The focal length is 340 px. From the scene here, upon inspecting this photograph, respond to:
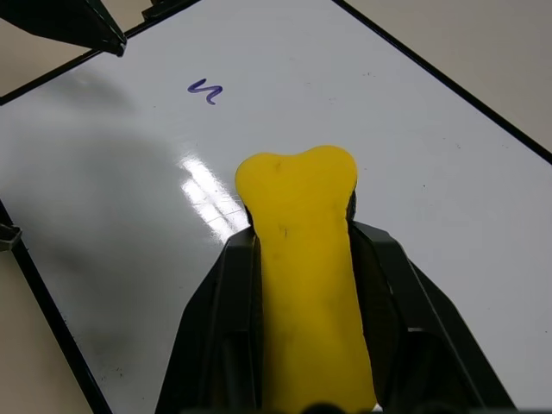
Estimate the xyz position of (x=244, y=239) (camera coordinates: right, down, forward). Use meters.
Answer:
(-0.007, 0.008, 0.087)

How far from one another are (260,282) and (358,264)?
26 millimetres

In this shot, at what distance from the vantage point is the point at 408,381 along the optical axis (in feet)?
0.216

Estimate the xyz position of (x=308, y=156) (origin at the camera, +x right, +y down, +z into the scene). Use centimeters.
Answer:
(1.1, -1.5, 10.3)

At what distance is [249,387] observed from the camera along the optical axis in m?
0.064

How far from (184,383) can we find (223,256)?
0.029 meters

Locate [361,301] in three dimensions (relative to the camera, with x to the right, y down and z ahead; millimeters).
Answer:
(22, 23, 82)

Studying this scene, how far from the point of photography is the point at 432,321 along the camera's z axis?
6.3 centimetres

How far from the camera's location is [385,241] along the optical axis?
8.1 cm

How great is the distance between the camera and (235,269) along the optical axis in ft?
0.244

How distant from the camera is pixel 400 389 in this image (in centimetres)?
6.7

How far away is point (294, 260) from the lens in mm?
88

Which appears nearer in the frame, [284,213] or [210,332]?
[210,332]

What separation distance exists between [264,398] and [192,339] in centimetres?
2.4

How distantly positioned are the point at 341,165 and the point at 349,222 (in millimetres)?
17

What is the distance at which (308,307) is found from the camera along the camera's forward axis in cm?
8.3

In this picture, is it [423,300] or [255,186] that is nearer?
[423,300]

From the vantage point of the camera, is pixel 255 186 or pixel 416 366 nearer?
pixel 416 366

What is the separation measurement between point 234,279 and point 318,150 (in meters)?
0.051

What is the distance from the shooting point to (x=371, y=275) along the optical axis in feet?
0.254
